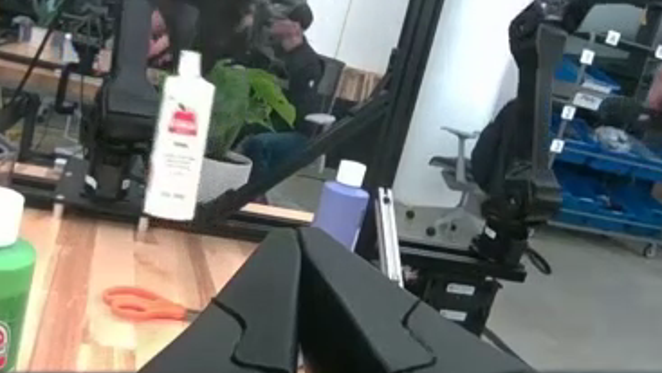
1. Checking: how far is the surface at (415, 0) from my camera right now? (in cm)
81 cm
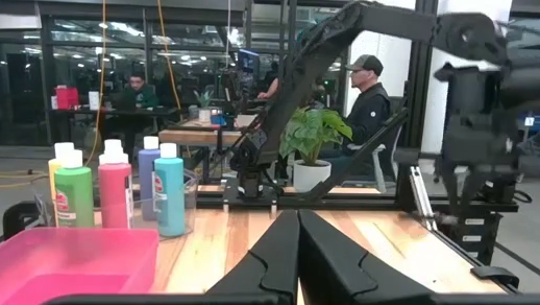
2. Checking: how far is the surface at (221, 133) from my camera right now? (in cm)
202 cm
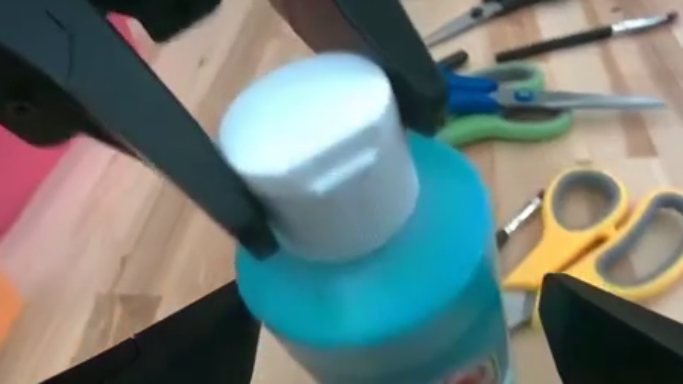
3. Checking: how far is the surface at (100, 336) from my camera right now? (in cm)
26 cm
